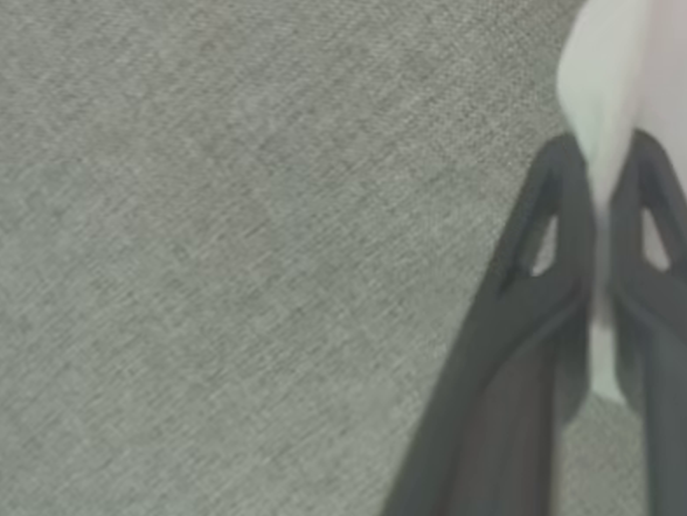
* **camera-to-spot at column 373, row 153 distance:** 17.0cm
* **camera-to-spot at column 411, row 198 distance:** 16.9cm
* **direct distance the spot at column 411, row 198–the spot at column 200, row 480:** 7.9cm
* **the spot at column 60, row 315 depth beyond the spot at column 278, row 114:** 3.6cm
